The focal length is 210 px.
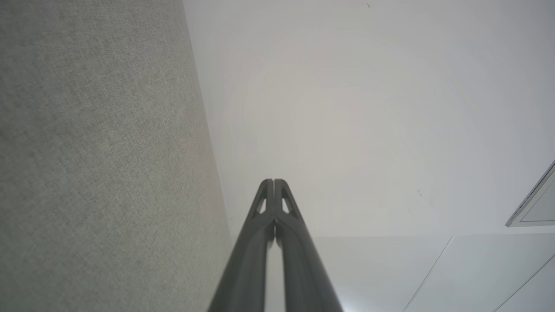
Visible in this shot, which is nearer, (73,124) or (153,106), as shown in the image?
(73,124)

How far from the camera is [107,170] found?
14.8cm

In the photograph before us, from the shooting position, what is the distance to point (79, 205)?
128 mm

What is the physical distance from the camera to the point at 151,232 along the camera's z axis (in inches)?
7.46

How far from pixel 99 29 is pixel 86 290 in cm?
17.4

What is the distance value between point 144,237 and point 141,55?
0.158 meters

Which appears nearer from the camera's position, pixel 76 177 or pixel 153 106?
pixel 76 177

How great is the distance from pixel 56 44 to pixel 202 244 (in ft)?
0.832

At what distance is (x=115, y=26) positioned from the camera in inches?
6.12

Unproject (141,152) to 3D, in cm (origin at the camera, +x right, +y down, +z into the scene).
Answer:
(-11.3, 0.2, 17.8)

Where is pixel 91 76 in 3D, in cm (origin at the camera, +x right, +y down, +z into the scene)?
(-12.1, -4.8, 13.6)

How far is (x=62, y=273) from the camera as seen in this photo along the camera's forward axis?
4.59 inches

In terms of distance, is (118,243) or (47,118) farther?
(118,243)

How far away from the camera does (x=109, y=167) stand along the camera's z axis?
149 mm

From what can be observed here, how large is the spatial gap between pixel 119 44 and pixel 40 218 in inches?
5.06

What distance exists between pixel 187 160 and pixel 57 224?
14.1 centimetres

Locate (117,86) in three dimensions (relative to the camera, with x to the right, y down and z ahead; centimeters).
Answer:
(-11.8, -4.7, 15.6)

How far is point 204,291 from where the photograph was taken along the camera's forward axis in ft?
0.943

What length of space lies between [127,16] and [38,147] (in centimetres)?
12.3

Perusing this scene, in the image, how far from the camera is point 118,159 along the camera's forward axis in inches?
6.15

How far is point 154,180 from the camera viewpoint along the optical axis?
0.193 m
